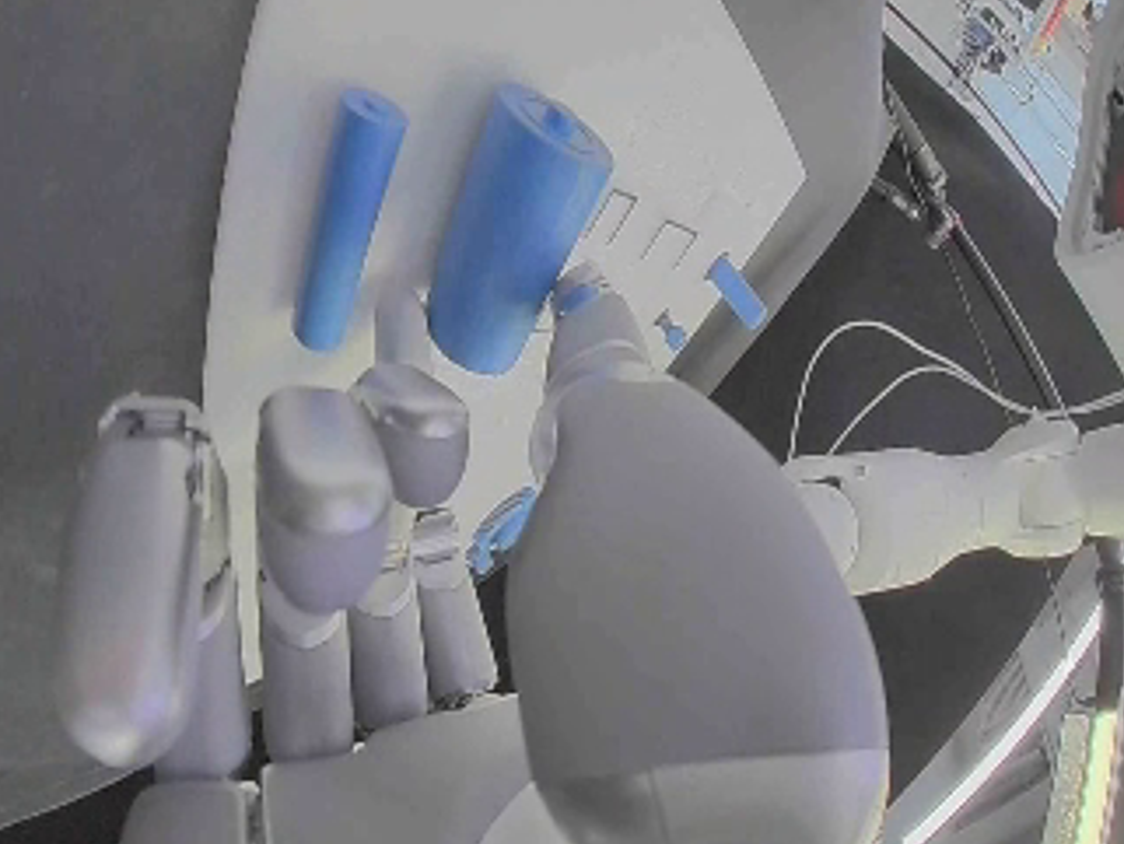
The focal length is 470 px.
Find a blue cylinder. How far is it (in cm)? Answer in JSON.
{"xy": [537, 180], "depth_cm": 10.5}
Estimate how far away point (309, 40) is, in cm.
7.4
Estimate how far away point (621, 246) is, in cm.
17.8
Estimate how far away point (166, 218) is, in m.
0.081
